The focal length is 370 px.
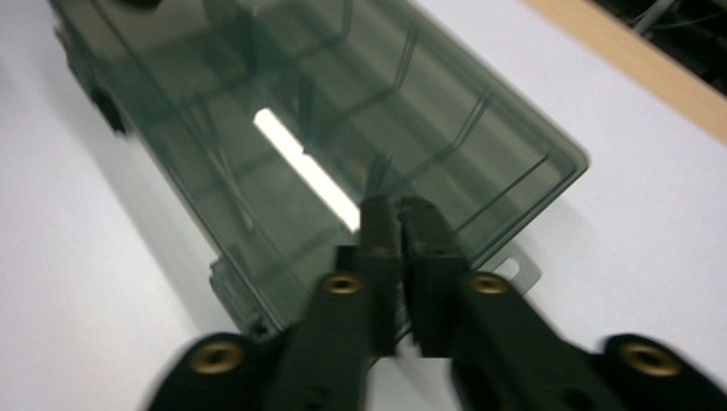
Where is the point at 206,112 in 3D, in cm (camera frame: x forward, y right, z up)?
(18.5, -7.8, 4.6)

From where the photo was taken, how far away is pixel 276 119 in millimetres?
189

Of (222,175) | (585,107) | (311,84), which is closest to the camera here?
(222,175)

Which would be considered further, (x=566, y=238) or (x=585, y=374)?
(x=566, y=238)

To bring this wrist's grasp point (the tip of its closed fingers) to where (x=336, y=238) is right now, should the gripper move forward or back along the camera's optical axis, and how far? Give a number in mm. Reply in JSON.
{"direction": "forward", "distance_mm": 51}

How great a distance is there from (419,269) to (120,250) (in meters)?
0.131

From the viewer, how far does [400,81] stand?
207 millimetres

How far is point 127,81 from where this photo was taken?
187 mm

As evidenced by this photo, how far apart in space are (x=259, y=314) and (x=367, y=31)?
6.69 inches

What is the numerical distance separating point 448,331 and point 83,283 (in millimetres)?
140

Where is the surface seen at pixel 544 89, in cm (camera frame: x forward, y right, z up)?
(23.1, 11.3, 7.2)

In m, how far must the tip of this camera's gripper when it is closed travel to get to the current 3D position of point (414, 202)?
0.012

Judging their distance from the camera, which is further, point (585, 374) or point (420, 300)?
point (420, 300)

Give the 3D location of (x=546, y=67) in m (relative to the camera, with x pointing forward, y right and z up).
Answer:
(0.242, 0.120, 0.090)

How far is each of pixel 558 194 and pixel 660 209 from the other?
0.334ft

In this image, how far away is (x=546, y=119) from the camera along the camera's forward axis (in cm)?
21.6

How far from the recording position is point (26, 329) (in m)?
0.132

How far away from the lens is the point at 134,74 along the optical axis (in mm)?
189

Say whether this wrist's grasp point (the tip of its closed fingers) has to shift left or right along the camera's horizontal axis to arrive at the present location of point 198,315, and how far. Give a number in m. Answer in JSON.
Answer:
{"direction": "left", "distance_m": 0.072}

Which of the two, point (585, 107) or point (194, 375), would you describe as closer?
point (194, 375)

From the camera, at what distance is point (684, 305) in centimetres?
17.5

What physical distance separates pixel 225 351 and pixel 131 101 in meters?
0.171

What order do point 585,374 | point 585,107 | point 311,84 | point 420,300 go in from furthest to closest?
point 585,107
point 311,84
point 420,300
point 585,374

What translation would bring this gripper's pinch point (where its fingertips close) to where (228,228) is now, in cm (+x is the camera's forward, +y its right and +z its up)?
(4.7, -6.6, -0.4)

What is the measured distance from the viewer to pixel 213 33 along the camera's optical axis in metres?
0.209

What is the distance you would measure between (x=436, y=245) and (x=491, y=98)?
0.109 metres

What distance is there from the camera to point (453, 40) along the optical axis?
24.2cm
